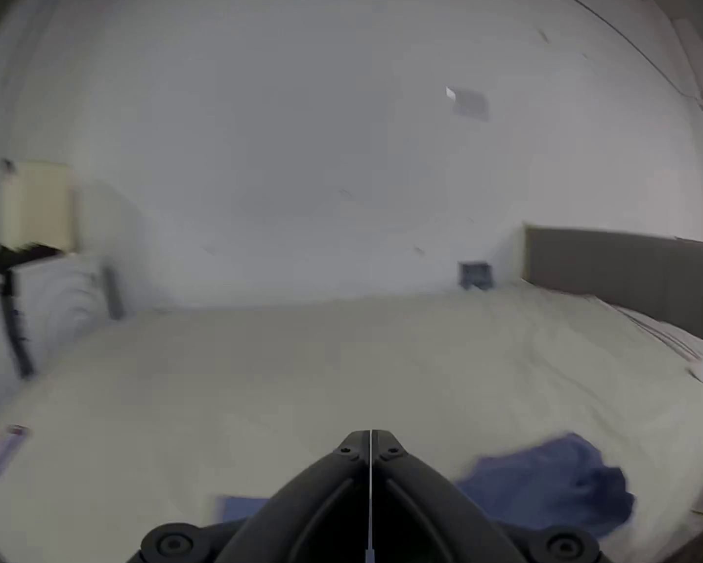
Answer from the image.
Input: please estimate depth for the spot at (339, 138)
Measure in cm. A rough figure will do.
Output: 119 cm
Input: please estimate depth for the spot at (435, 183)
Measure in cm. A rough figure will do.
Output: 126 cm
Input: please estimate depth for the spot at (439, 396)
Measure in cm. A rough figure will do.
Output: 45 cm
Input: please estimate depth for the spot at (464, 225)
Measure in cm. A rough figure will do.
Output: 131 cm
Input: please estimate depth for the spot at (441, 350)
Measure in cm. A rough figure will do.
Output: 63 cm
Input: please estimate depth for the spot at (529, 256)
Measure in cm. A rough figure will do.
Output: 126 cm
